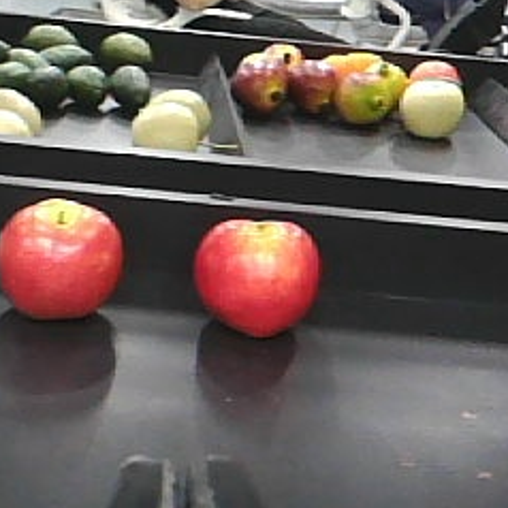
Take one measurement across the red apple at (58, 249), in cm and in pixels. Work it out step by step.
True span: about 9.5 cm
Edges: (58, 199), (58, 319)
Span in the image = 319 - 199 = 120 px
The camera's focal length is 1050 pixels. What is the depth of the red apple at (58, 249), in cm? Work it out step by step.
Depth = focal length * true span / span in the image = 1050 * 9.5 / 120 = 83.1 cm
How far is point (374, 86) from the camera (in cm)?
148.0
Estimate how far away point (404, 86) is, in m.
1.543
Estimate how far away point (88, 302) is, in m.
0.813
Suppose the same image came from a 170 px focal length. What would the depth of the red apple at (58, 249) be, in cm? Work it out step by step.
Depth = focal length * true span / span in the image = 170 * 9.5 / 120 = 13.5 cm
